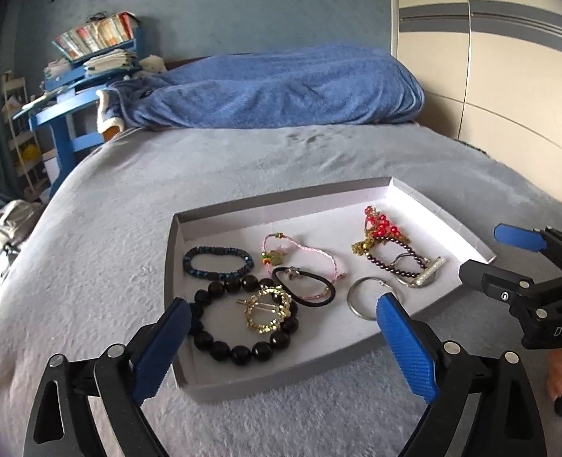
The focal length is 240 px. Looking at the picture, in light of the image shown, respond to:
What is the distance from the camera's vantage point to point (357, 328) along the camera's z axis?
0.170 meters

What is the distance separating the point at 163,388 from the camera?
0.128 meters

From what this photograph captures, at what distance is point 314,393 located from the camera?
0.131m

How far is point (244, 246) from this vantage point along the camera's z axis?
0.254 m

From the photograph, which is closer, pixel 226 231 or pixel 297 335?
pixel 297 335

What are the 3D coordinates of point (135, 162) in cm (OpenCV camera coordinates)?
(-36.4, -16.6, 51.6)

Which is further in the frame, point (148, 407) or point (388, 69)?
point (388, 69)

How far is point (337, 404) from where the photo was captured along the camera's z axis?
12.3 centimetres

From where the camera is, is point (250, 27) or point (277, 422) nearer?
point (277, 422)

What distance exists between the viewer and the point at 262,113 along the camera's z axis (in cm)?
84.1

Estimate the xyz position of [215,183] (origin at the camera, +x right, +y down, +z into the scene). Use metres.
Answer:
(-0.110, -0.075, 0.398)

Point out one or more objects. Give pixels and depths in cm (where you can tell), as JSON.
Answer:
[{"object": "gold round hair clip", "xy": [269, 314], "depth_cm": 18.4}, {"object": "dark blue bracelet", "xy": [216, 263]}, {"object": "black bead bracelet", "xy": [220, 348]}, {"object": "black hair tie", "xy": [304, 291]}, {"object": "pink cord bracelet", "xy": [304, 249]}, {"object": "blue blanket", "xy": [277, 85], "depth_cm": 83.9}]

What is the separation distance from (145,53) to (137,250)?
1.661 m

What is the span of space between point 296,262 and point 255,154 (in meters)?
0.343

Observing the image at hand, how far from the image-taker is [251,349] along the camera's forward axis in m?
0.157

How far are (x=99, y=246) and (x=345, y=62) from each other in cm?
112.1

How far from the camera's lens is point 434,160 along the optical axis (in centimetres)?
54.0

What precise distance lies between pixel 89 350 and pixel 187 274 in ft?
0.402
